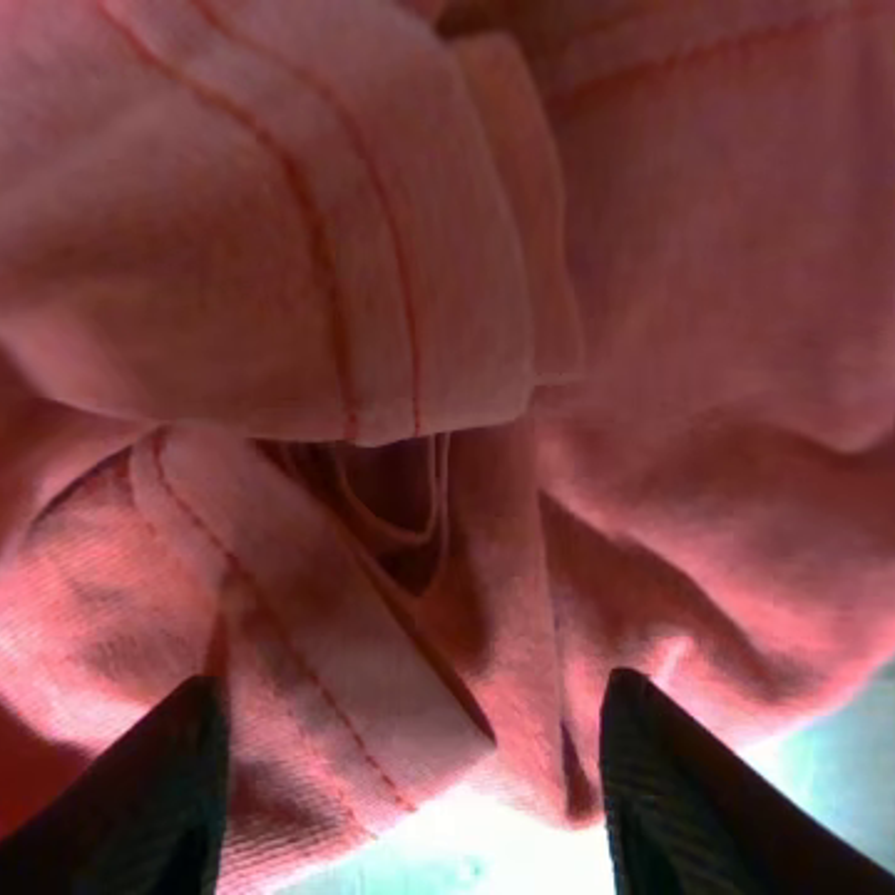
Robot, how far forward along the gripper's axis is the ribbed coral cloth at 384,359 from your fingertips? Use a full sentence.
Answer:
Counting only the direction the gripper points, the ribbed coral cloth at 384,359 is ahead of the jaw tips by 10 mm.
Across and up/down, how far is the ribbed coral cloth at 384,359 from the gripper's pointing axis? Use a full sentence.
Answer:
The alignment correction needed for the ribbed coral cloth at 384,359 in the gripper's frame is 2 mm left and 44 mm up.
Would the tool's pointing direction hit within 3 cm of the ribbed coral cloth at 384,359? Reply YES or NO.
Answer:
NO.
